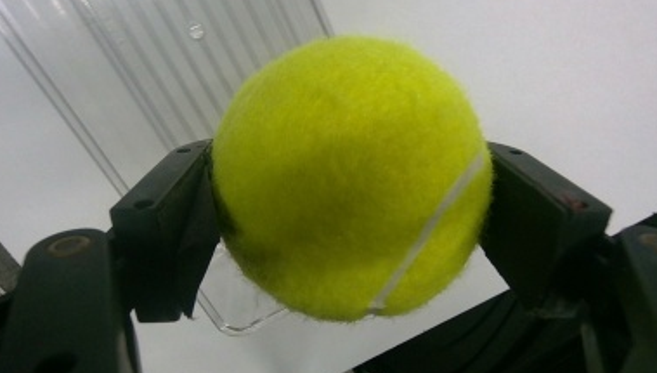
Is the point at (385, 136) out past 0.03 m from the camera? True or false?
true
For my depth test, please say which of the point at (266, 354) and the point at (266, 94) is the farther object.
The point at (266, 354) is the farther one.
What distance is the point at (340, 250) from the camera at?
I'd say 0.066 m.
So how far away from us is the point at (564, 66) in this picture?
Approximately 0.241 m.
Would the point at (312, 242) be more than 0.13 m from the camera in this shot? True or false?
false
camera to the point at (493, 247) distance pls
The camera is 0.080 m from the point at (493, 247).
Straight-line distance, the point at (493, 247) to the point at (340, 250)?
Close to 0.036 m.
If you measured straight from the point at (312, 242) to the point at (564, 66) with a ruler, what would you get?
~0.248 m
